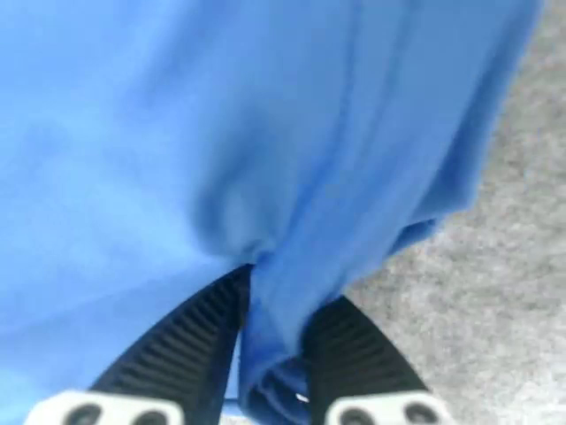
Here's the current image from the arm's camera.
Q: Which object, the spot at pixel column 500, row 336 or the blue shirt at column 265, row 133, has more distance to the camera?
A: The spot at pixel column 500, row 336.
